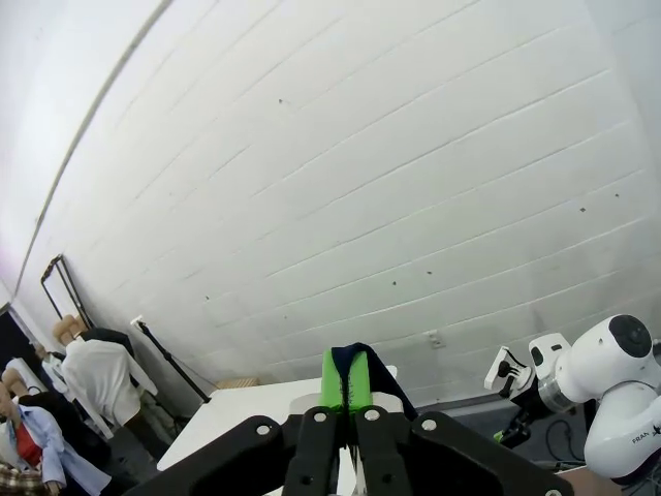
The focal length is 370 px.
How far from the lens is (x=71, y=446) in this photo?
5.205ft

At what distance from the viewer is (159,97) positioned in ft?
5.29

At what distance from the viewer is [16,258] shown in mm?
3612

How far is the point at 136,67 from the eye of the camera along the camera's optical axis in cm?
156.1

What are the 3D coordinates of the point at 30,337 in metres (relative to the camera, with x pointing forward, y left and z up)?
(4.821, 5.139, -1.516)

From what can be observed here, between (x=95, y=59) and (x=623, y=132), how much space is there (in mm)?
2533

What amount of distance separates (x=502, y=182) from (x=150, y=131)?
1682 millimetres

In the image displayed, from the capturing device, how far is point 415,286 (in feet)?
5.47

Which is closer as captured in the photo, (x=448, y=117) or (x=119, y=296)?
(x=448, y=117)

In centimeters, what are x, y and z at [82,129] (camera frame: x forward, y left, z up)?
(193.2, 157.6, 75.5)

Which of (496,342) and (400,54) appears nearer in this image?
(400,54)

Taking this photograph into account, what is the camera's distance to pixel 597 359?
1.186 feet

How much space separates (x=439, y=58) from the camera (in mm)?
1136

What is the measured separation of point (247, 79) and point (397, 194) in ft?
2.56

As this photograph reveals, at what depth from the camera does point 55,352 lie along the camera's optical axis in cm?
446.5

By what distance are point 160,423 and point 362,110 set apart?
301.0cm

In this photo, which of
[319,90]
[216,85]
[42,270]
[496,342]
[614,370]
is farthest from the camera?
[42,270]

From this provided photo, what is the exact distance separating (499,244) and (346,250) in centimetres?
67.4

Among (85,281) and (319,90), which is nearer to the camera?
(319,90)

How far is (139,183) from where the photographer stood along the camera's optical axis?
1966 millimetres

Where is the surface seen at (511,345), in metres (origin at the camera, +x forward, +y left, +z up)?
(1.641, -0.881, -0.471)

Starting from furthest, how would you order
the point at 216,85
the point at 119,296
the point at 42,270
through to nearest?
the point at 42,270, the point at 119,296, the point at 216,85

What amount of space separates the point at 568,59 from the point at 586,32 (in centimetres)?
12.6
